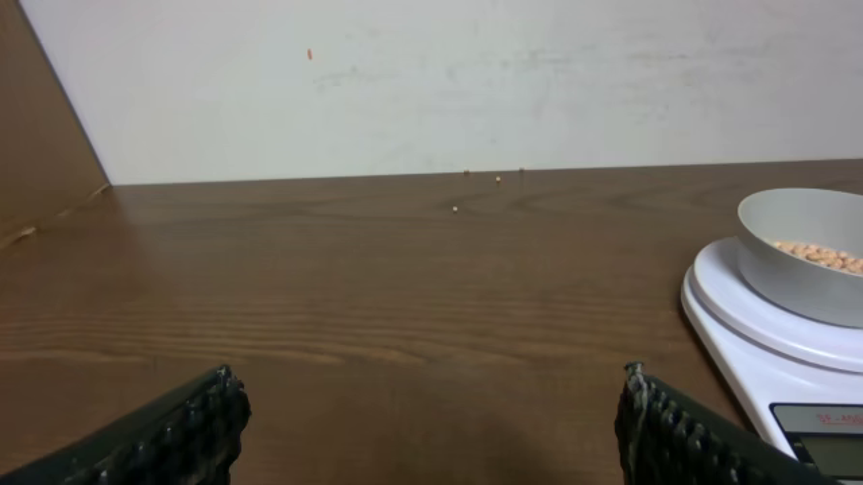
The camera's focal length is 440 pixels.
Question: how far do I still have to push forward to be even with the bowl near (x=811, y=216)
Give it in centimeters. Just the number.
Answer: 23.6

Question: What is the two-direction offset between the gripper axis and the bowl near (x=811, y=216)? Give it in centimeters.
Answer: 28.7 to the right and 5.5 down

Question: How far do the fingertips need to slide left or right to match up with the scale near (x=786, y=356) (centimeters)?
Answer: 22.0 to the right

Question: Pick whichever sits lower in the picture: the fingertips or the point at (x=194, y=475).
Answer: the point at (x=194, y=475)

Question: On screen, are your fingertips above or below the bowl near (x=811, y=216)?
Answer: below

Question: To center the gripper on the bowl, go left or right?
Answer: right

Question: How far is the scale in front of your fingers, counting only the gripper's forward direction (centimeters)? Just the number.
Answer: 14.1

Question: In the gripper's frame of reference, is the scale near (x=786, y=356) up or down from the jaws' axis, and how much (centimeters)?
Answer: 11.0 down

